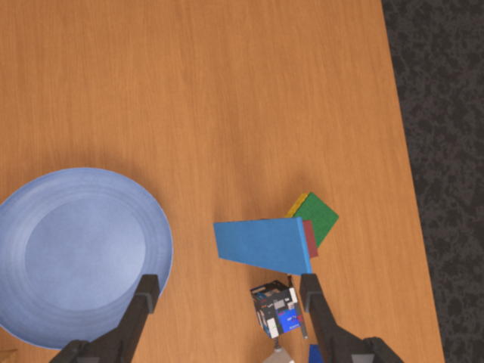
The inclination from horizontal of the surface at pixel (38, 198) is 23°.
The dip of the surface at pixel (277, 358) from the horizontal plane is 90°.
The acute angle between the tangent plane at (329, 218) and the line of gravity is 90°.
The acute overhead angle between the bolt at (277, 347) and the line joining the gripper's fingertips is 81°.
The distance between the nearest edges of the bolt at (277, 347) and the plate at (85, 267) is 20.0 centimeters.
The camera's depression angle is 75°.
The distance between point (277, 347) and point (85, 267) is 33.6 centimeters.
